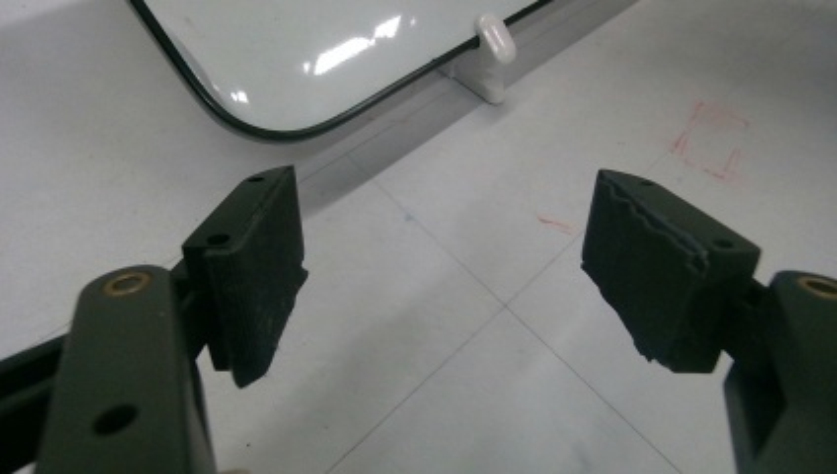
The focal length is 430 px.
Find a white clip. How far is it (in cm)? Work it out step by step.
Pixel: (474, 70)
Edges: (472, 90), (506, 32)
Size in pixels = √((506 - 472)² + (90 - 32)²) = 67 px
True size ≈ 3.2 cm
Distance from the camera = focal length × true size / size in pixels = 430 × 3.2 / 67 = 20.5 cm
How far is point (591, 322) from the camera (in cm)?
14.9
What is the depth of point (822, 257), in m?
0.17
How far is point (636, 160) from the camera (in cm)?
19.0
